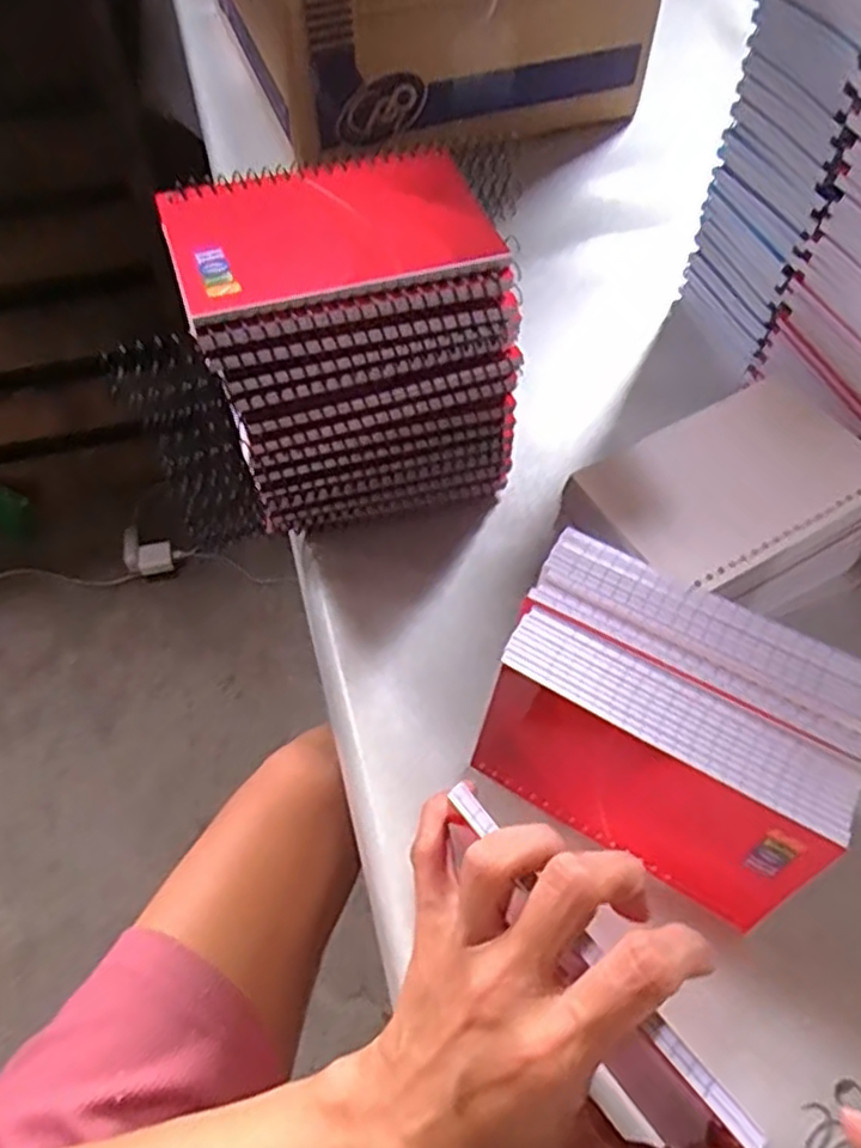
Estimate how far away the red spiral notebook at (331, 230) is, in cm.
33.1
